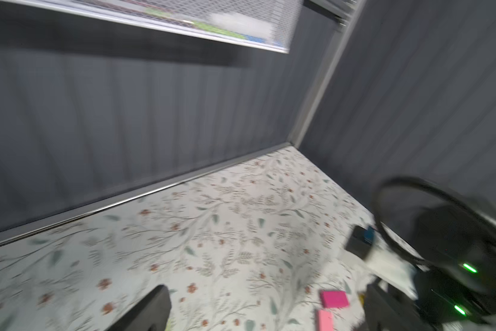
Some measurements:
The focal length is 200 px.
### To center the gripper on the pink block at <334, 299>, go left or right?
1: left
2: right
2

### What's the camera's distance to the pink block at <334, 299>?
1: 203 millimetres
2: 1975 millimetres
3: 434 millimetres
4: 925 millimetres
3

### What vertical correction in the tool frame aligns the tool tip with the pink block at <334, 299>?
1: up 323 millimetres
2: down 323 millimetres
2

